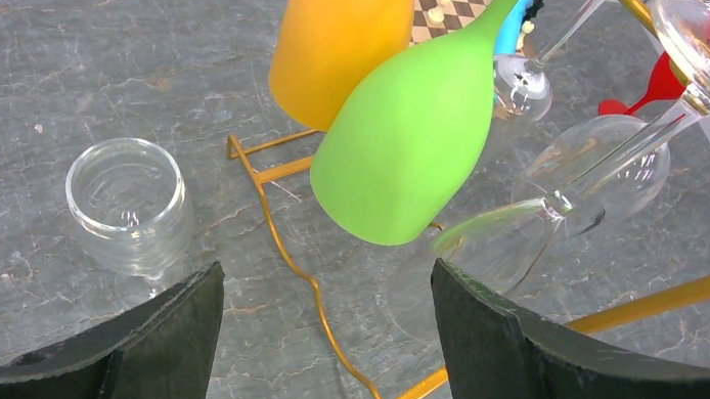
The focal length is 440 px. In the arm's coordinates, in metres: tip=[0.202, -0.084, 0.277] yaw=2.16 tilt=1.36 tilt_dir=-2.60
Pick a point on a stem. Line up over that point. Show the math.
Stem: at (696, 104)
Spot straight below the gripper: (249, 378)
Offset right in the picture ≈ 0.107 m
Offset up in the picture ≈ 0.046 m
Picture right, in the arm's axes = (cos(yaw), sin(yaw)) = (cos(2.16), sin(2.16)) = (-0.556, 0.831)
Picture up, in the arm's axes = (-sin(yaw), cos(yaw)) = (-0.831, -0.556)
Move = offset right × picture right + offset up × picture up = 0.107 × (-0.556, 0.831) + 0.046 × (-0.831, -0.556) = (-0.098, 0.063) m
New position = tip + move = (0.202, -0.084) + (-0.098, 0.063) = (0.104, -0.021) m
Distance to move = √((-0.098)² + 0.063²) = 0.117 m
Lined up before the move (within 0.02 m)? 0.117 ≥ 0.02, so no
